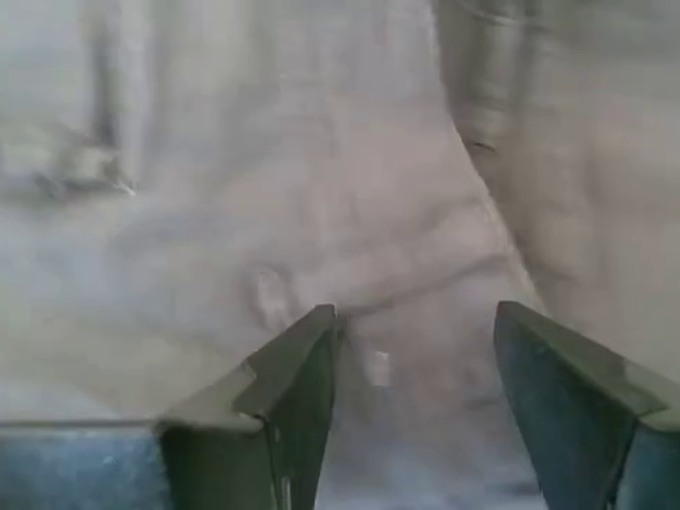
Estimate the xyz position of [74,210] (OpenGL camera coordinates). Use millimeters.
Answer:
(-64, 11, -114)

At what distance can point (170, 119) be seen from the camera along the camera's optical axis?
119mm

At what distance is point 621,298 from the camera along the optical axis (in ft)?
0.464

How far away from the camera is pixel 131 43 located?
4.69 inches

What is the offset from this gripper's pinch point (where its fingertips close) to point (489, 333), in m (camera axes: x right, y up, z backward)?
(0.020, -0.001, -0.006)

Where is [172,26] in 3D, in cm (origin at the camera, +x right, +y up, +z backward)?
(-4.4, 6.0, -12.3)

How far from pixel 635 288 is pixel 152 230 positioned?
0.480ft

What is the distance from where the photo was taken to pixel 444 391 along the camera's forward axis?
0.366 feet

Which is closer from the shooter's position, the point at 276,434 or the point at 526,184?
the point at 276,434

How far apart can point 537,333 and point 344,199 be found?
0.059 meters

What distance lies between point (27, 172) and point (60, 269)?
0.081 ft

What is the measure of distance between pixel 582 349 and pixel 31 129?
13.1 cm

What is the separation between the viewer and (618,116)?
0.166m

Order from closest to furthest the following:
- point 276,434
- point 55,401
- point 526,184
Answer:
point 276,434, point 55,401, point 526,184

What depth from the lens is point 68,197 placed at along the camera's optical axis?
11.4 cm

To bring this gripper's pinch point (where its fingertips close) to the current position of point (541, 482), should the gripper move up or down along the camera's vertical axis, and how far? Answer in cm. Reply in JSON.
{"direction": "down", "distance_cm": 2.4}

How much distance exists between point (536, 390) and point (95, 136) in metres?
0.115

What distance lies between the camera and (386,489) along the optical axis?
109mm

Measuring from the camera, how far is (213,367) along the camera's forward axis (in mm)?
111

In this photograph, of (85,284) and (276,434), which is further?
(85,284)

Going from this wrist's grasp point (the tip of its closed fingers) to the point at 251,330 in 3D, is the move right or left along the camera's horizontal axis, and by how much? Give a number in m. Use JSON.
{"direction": "left", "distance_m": 0.039}

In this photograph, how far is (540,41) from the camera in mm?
162

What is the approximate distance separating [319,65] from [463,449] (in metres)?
0.109

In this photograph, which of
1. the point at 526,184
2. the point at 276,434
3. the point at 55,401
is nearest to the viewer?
the point at 276,434

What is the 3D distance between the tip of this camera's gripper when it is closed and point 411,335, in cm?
0.6

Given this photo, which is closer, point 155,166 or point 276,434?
point 276,434

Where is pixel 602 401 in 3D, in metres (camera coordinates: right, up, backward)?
(0.037, -0.021, -0.062)
